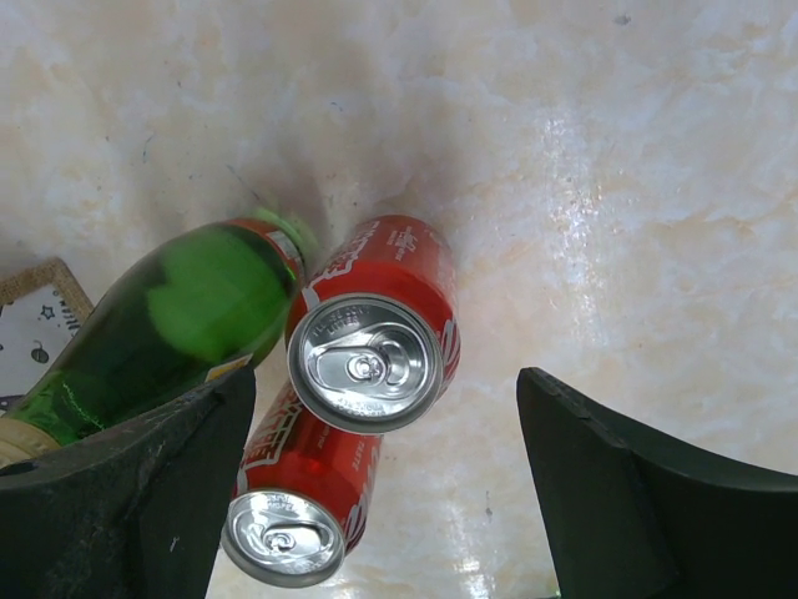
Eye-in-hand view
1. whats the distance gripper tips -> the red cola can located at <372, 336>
1.8 cm
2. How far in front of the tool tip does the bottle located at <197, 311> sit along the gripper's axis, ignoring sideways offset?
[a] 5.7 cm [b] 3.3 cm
[b] 3.3 cm
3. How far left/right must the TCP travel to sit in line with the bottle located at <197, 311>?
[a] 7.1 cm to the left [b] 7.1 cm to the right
[a] 7.1 cm to the left
